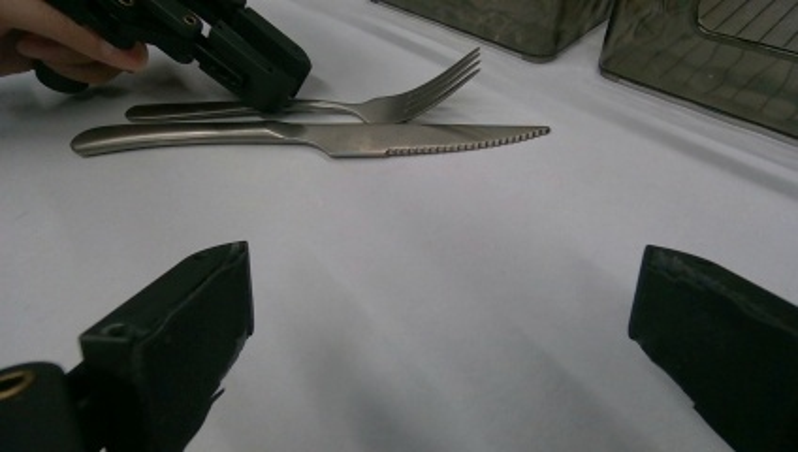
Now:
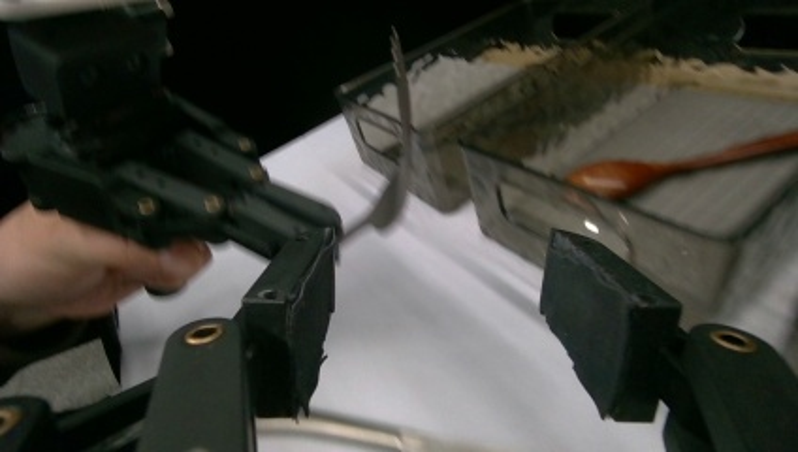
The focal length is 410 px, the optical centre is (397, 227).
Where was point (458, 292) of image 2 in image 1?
[336, 38]
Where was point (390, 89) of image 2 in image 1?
out of view
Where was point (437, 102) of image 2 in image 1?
out of view
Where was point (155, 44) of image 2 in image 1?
moved
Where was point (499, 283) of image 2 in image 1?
[378, 30]
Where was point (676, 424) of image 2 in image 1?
on the gripper
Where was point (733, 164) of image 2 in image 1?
out of view
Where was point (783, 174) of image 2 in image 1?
out of view
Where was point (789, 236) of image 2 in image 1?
out of view
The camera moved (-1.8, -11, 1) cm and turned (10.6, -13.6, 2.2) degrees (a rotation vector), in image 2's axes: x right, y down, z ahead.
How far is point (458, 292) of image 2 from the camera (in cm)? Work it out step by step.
Same point in image 1: (336, 38)
Lens distortion: small
With the camera's turn undone = (336, 38) rotated by (-10.6, 13.6, -2.2) degrees = (430, 125)
Shift in y = 125 - 292 = -167 px
Pixels from centre = 125 - 227 = -102 px
Depth = (focal length · move down - pixels from centre · move ahead) / shift = (410 · (-11) - (-102) · 1) / (-167) = (-4510 - (-102)) / (-167) = -4408 / (-167) = 26.4 cm
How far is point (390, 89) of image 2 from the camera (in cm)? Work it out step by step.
Same point in image 1: out of view, so can't triangulate
Estimated depth ≈ 41.6 cm
